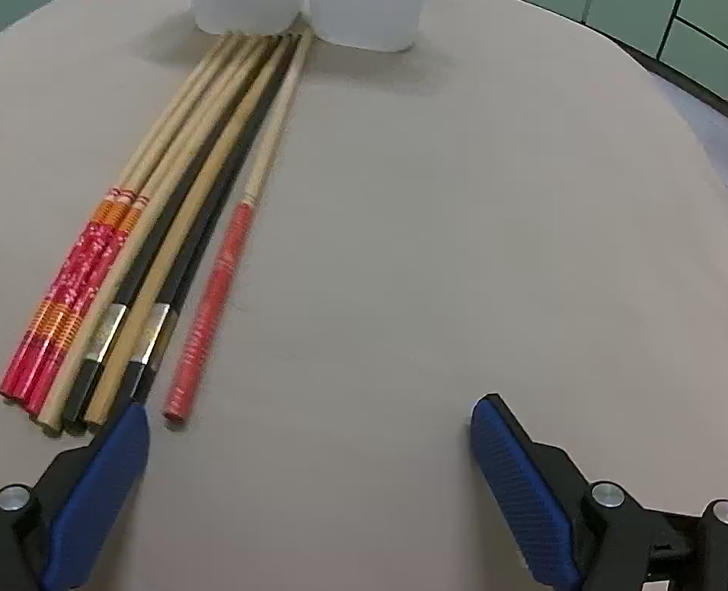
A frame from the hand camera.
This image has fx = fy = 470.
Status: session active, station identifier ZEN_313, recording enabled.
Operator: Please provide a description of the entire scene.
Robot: Several chopsticks in plain wood, black and red patterned designs lie side by side on the left of a pale, rounded surface. The lower parts of two whitish containers are visible at the top, near the far ends of the chopsticks. Two blue-padded black gripper fingers extend into view from the lower corners, and green tiles appear in the upper right.
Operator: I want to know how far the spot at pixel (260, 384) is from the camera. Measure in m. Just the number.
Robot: 0.123
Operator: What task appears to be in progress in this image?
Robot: Sorting or arranging chopsticks
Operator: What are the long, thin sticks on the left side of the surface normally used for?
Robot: Picking up and eating food
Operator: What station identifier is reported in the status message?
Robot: The reported station identifier is ZEN_313.
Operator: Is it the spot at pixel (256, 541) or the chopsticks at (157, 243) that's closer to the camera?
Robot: spot at pixel (256, 541)
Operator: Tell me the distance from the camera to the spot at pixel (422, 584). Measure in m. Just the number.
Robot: 0.096
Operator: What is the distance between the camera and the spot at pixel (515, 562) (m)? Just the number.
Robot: 0.100
